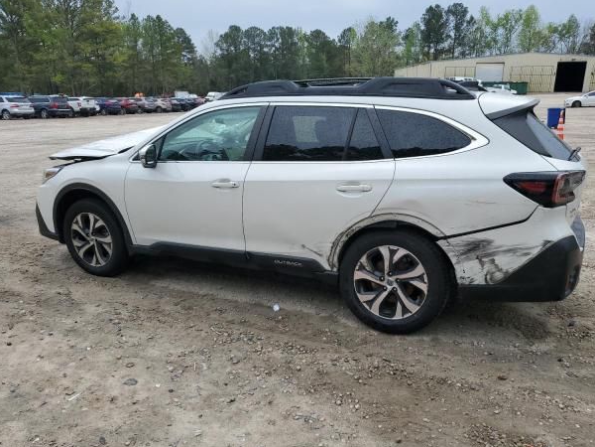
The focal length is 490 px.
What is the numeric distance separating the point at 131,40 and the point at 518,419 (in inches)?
2980

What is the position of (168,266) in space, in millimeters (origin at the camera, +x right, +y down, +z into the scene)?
(-1329, 443, 5037)

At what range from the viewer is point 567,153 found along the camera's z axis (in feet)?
11.2

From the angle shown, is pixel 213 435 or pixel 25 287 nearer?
pixel 213 435

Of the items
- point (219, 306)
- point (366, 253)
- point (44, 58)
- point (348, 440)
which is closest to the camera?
point (348, 440)

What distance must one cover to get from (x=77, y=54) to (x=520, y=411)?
2295 inches

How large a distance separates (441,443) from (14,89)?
69.5 m

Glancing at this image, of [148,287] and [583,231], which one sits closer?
[583,231]

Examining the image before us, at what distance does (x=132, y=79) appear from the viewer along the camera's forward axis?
229 ft

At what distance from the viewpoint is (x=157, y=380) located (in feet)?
10.2

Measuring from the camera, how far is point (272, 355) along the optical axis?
3.39 metres

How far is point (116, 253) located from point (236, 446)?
103 inches

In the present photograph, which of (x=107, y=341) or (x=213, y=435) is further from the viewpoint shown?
(x=107, y=341)

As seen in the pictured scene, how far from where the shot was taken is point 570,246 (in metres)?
3.10

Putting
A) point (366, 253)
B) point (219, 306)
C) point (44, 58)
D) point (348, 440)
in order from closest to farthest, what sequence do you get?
point (348, 440)
point (366, 253)
point (219, 306)
point (44, 58)

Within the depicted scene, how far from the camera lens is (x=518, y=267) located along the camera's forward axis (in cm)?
314

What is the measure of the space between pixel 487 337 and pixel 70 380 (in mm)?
2849

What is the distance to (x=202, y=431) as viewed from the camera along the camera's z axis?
266cm

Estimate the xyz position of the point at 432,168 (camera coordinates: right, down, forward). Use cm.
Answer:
(90, -36, 325)

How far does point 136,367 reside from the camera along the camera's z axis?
10.7 feet

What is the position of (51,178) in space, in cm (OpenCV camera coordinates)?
(-242, -44, 481)

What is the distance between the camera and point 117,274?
4732 millimetres

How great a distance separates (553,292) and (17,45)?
63.5 m
